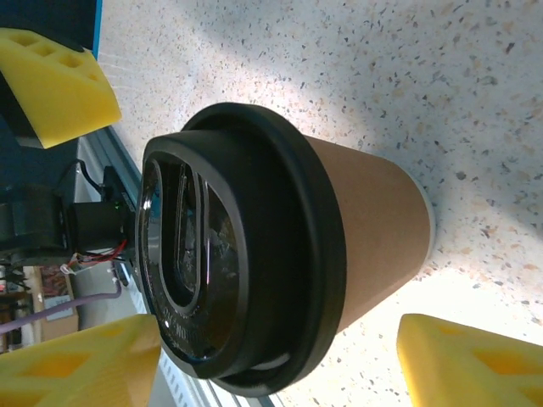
**What is the full left/right, up/down, forward/back move of the jaws toward the cup at 373,230, in cm?**
2.9 centimeters to the right; 2.2 centimeters up; 1.8 centimeters forward.

